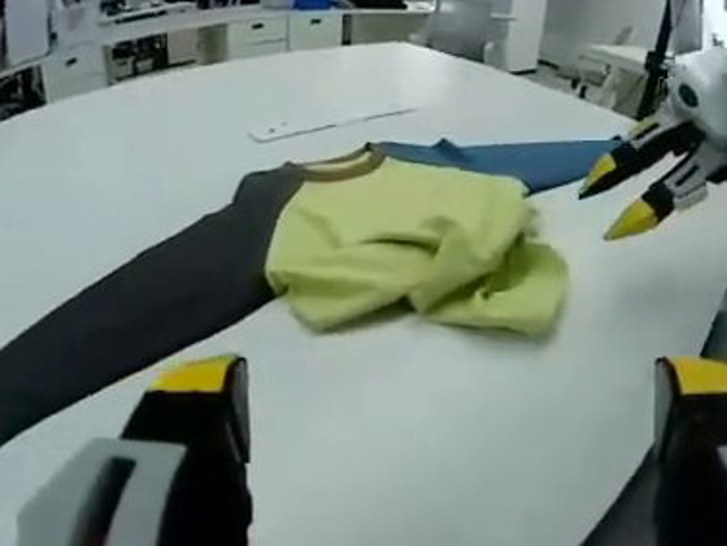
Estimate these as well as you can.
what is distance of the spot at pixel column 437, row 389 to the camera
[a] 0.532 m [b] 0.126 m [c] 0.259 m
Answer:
c
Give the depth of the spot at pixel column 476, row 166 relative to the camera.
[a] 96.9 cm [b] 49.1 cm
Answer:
b
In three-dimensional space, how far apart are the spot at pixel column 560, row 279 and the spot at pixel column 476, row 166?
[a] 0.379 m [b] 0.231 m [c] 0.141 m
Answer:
b
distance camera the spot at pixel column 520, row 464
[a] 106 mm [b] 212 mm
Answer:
b
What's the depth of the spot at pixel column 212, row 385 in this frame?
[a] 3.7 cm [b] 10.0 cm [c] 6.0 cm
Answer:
b
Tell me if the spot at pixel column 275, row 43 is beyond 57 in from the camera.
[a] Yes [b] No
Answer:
a
